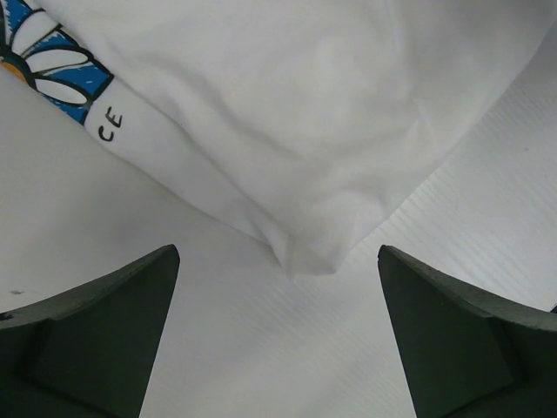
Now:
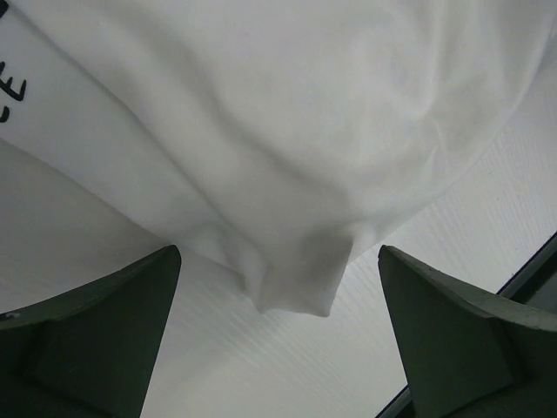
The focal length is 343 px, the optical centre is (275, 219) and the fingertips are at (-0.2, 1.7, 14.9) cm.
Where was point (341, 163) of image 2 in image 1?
[325, 141]
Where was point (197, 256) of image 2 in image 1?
[237, 231]
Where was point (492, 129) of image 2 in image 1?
[478, 97]
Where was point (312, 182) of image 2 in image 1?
[303, 159]
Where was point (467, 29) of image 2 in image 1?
[423, 20]
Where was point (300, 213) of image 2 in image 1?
[300, 185]
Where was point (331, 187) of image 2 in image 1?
[319, 162]
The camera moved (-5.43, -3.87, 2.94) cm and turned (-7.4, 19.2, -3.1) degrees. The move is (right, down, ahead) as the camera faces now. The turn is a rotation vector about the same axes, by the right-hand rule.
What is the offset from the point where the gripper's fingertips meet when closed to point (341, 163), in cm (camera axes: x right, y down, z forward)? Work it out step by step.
Same point in image 1: (325, 141)
Lens distortion: small
Without the rotation = (325, 141) rotated by (7.4, -19.2, 3.1) degrees = (214, 92)
Parallax in x = 214 - 341 = -127 px
Pixels from centre = 214 - 275 = -61 px
Depth = (focal length * move right - pixels from centre * move ahead) / parallax = (343 * (-5.43) - (-61) * 2.94) / (-127) = (-1862.49 - (-179.34)) / (-127) = -1683.15 / (-127) = 13.3 cm
Right of the camera = (x - centre x) * depth / focal length = (341 - 275) * 13.3 / 343 = 2.6 cm
Down from the camera = (y - centre y) * depth / focal length = (163 - 219) * 13.3 / 343 = -2.2 cm
From the fingertips = (right, down, depth) - fingertips = (2.6, -2.2, 13.3) - (-0.2, 1.7, 14.9) = (2.8, -3.9, -1.6) cm
Would the fingertips close on that exact spot? no
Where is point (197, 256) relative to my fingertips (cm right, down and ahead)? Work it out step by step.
Same point in image 1: (237, 231)
Lens distortion: small
Without the rotation = (237, 231) rotated by (7.4, -19.2, 3.1) degrees = (111, 179)
Parallax in x = 111 - 197 = -86 px
Pixels from centre = 111 - 275 = -164 px
Depth = (focal length * move right - pixels from centre * move ahead) / parallax = (343 * (-5.43) - (-164) * 2.94) / (-86) = (-1862.49 - (-482.16)) / (-86) = -1380.33 / (-86) = 16.1 cm
Right of the camera = (x - centre x) * depth / focal length = (197 - 275) * 16.1 / 343 = -3.7 cm
Down from the camera = (y - centre y) * depth / focal length = (256 - 219) * 16.1 / 343 = 1.7 cm
From the fingertips = (right, down, depth) - fingertips = (-3.7, 1.7, 16.1) - (-0.2, 1.7, 14.9) = (-3.5, 0.0, 1.2) cm
Would the fingertips close on that exact spot? maybe
